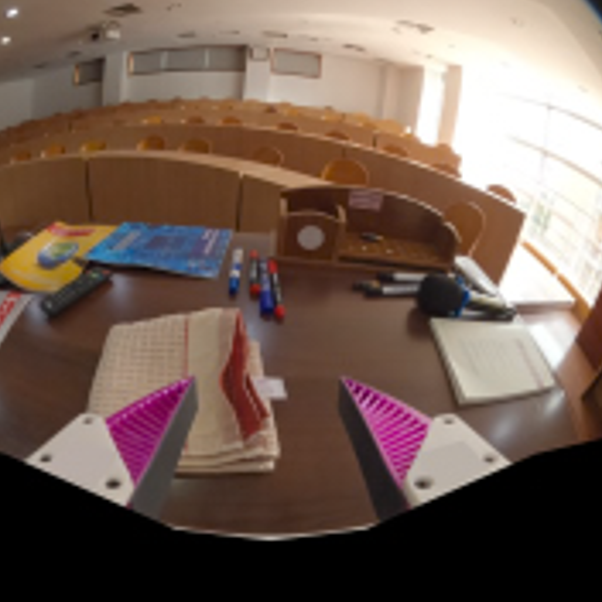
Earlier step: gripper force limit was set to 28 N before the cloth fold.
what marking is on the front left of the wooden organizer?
a pale round circle
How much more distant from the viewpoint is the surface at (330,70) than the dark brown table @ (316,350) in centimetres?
493.9 cm.
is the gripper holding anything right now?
No, the gripper's jaws are open and empty.
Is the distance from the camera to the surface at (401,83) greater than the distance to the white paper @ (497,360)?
Yes.
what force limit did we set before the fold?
28 N
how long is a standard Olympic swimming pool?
An Olympic swimming pool is 50 metres long.
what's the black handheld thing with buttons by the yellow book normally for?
It's a remote control, used to operate a device from a distance.
